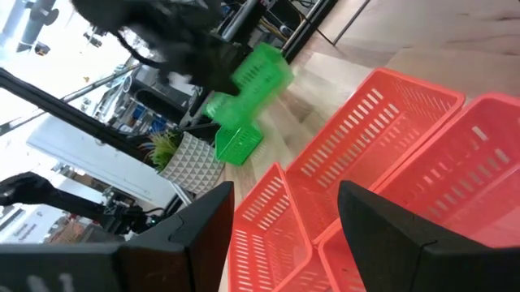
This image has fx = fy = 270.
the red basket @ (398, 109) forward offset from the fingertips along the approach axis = 18.8 cm
